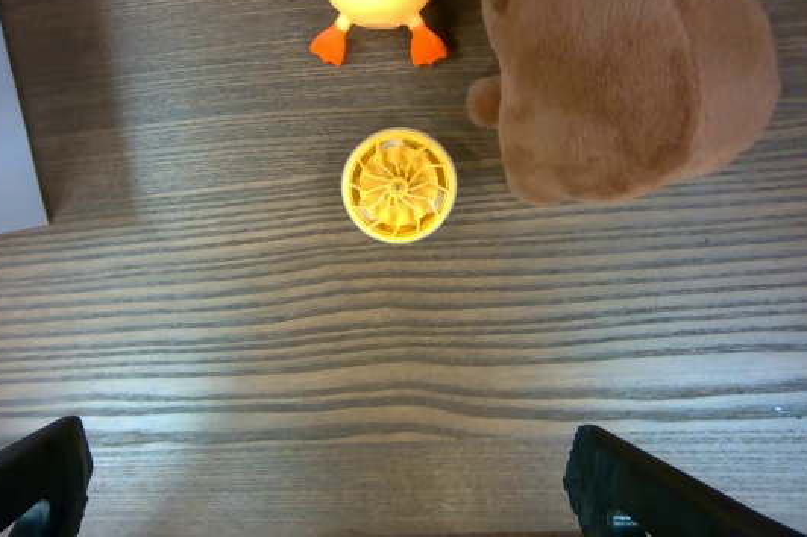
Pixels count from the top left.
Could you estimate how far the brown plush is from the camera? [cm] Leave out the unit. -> 16
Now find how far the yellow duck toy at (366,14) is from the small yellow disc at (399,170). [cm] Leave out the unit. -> 7
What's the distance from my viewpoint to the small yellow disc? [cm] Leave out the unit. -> 22
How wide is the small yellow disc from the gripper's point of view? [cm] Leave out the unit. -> 5
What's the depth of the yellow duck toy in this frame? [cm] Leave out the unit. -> 20
